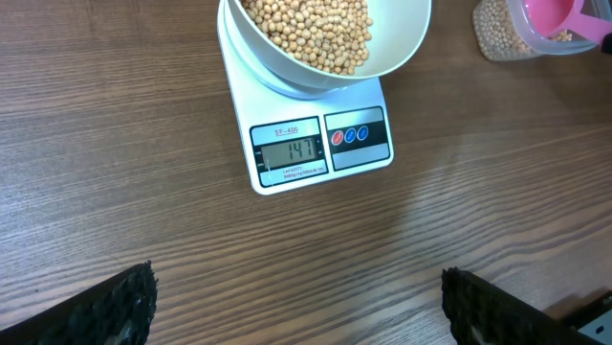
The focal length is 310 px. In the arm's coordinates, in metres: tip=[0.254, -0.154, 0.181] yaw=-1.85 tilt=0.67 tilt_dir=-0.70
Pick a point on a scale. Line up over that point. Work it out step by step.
Scale: at (316, 133)
Spot straight below the gripper: (239, 241)
Offset right in the image ≈ 0.065 m
Offset up in the image ≈ 0.101 m
Image right, in the arm's axes = (cos(yaw), sin(yaw)) = (cos(-1.85), sin(-1.85)) = (-0.276, -0.961)
Image up, in the arm's axes = (-sin(yaw), cos(yaw)) = (0.961, -0.276)
Move = offset right × image right + offset up × image up = 0.065 × (-0.276, -0.961) + 0.101 × (0.961, -0.276) = (0.079, -0.090) m
Goal = tip + move = (0.254, -0.154) + (0.079, -0.090) = (0.333, -0.244) m
Distance to move = √(0.079² + (-0.090)²) = 0.120 m
Lined up already (within 0.02 m)? 0.120 ≥ 0.02, so no
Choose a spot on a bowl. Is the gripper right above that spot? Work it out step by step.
Bowl: at (400, 15)
Spot straight below the gripper: (239, 241)
Offset right in the image ≈ 0.124 m
Offset up in the image ≈ 0.199 m
Image right, in the arm's axes = (cos(yaw), sin(yaw)) = (cos(-1.85), sin(-1.85)) = (-0.276, -0.961)
Image up, in the arm's axes = (-sin(yaw), cos(yaw)) = (0.961, -0.276)
Move = offset right × image right + offset up × image up = 0.124 × (-0.276, -0.961) + 0.199 × (0.961, -0.276) = (0.157, -0.174) m
Goal = tip + move = (0.254, -0.154) + (0.157, -0.174) = (0.411, -0.328) m
Distance to move = √(0.157² + (-0.174)²) = 0.234 m
Lined up (within 0.02 m)? 0.234 ≥ 0.02, so no
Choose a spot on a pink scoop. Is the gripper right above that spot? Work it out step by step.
Pink scoop: at (556, 15)
Spot straight below the gripper: (239, 241)
Offset right in the image ≈ 0.338 m
Offset up in the image ≈ 0.252 m
Image right, in the arm's axes = (cos(yaw), sin(yaw)) = (cos(-1.85), sin(-1.85)) = (-0.276, -0.961)
Image up, in the arm's axes = (-sin(yaw), cos(yaw)) = (0.961, -0.276)
Move = offset right × image right + offset up × image up = 0.338 × (-0.276, -0.961) + 0.252 × (0.961, -0.276) = (0.149, -0.394) m
Goal = tip + move = (0.254, -0.154) + (0.149, -0.394) = (0.403, -0.548) m
Distance to move = √(0.149² + (-0.394)²) = 0.421 m
Lined up (within 0.02 m)? 0.421 ≥ 0.02, so no
